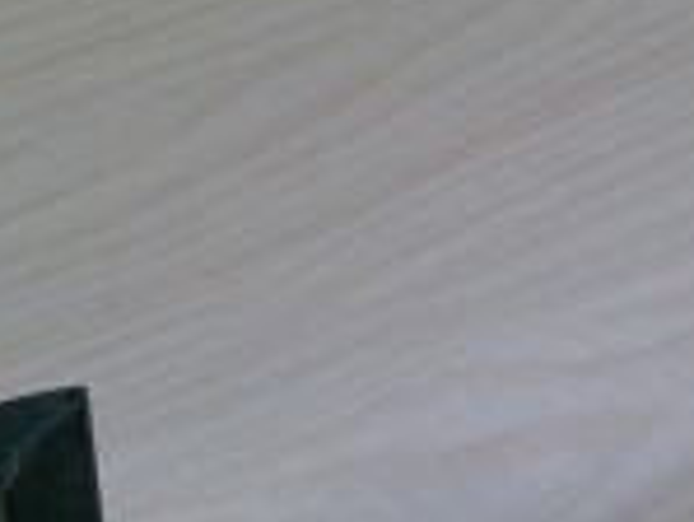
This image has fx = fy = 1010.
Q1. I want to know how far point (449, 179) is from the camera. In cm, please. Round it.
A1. 24 cm

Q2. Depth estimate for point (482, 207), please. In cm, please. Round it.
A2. 23 cm

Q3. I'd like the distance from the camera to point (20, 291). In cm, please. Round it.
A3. 23 cm

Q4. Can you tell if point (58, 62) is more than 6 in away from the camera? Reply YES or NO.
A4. YES

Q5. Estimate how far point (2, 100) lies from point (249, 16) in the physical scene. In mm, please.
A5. 67 mm

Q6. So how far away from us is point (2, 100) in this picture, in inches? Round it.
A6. 11 in

